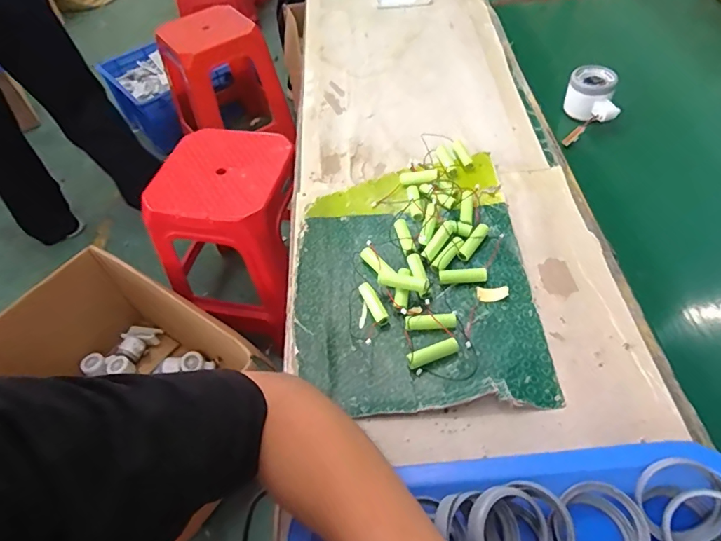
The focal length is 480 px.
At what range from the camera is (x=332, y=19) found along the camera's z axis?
35.69 inches

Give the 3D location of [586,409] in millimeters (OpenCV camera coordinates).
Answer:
(195, 120, 412)

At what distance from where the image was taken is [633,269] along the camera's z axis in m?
1.130

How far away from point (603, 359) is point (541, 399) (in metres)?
0.073

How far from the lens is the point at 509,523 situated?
337mm

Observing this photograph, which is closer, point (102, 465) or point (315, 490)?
point (102, 465)

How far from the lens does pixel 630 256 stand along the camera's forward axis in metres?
1.138

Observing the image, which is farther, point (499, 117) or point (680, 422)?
point (499, 117)

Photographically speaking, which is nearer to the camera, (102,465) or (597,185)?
(102,465)

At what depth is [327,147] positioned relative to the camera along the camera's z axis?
0.664 metres

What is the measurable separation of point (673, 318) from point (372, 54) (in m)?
0.855

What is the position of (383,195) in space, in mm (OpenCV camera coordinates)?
(29, -93, 596)

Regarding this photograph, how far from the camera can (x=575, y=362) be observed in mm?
438

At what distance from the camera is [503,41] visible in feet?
2.681

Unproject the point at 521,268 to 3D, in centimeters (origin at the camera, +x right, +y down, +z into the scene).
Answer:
(17.1, -0.3, 50.9)

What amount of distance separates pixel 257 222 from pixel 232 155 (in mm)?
219

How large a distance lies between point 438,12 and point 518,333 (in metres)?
0.697

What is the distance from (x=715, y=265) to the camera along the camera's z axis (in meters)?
0.991

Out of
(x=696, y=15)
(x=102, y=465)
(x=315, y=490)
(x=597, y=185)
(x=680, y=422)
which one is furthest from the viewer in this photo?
(x=597, y=185)

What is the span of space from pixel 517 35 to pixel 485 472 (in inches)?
60.52

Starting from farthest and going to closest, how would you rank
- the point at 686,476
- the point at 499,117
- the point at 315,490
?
the point at 499,117 → the point at 686,476 → the point at 315,490

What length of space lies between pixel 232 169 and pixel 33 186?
993mm

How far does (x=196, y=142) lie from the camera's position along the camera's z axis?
1.126 meters
